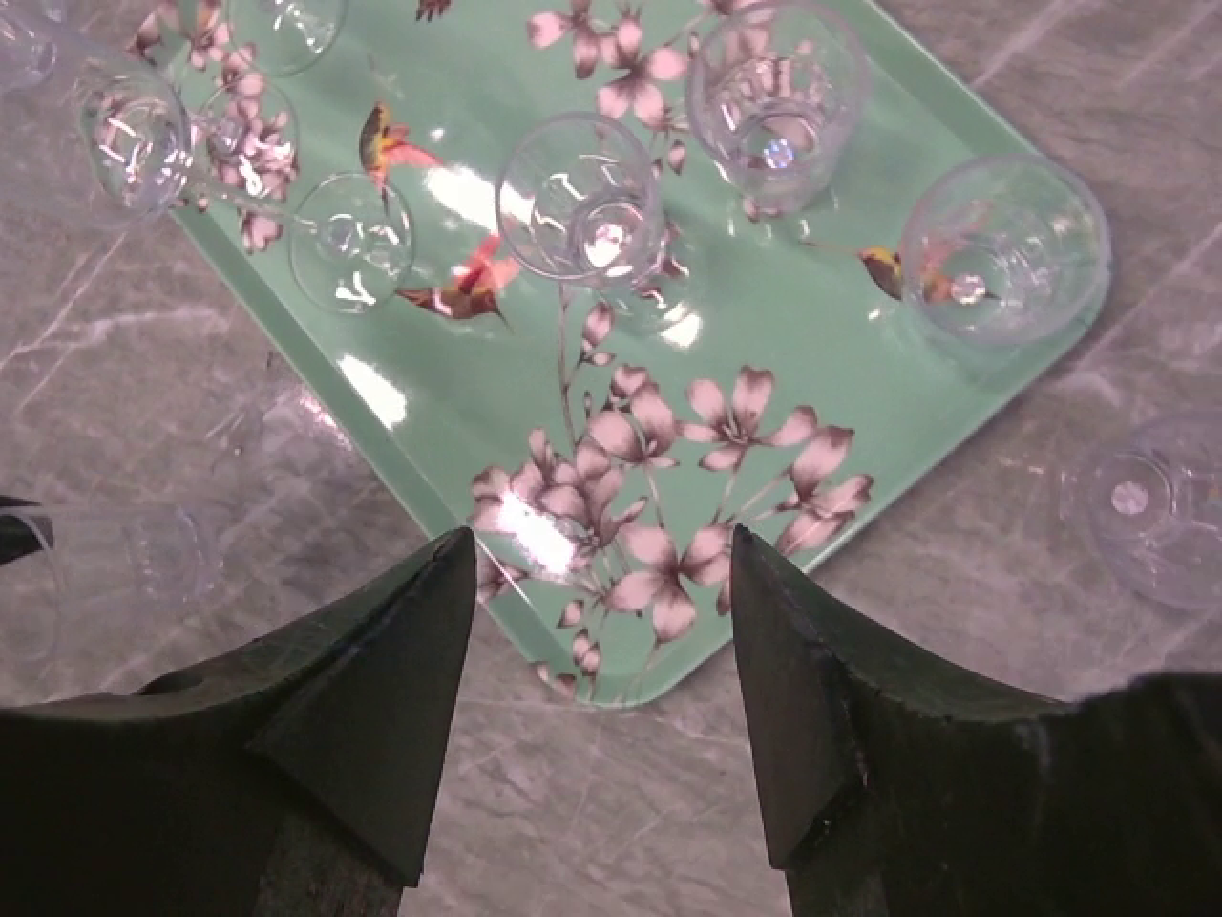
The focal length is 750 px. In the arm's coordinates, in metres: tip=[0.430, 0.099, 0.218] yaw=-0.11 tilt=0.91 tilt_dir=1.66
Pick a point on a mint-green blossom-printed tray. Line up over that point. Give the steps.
Mint-green blossom-printed tray: at (604, 449)
Where the gripper would land: (727, 501)
Offset right in the picture ≈ -0.058 m
Offset up in the picture ≈ 0.024 m
Picture right, in the arm's axes = (cos(yaw), sin(yaw)) = (cos(-0.11), sin(-0.11)) = (0.994, -0.110)
Picture up, in the arm's axes = (-sin(yaw), cos(yaw)) = (0.110, 0.994)
Move = offset right * picture right + offset up * picture up = -0.058 * (0.994, -0.110) + 0.024 * (0.110, 0.994) = (-0.055, 0.030) m
New position = tip + move = (0.430, 0.099) + (-0.055, 0.030) = (0.375, 0.129) m
Distance to move = sqrt((-0.055)^2 + 0.030^2) = 0.063 m
Already lined up (within 0.02 m)? 0.063 >= 0.02, so no
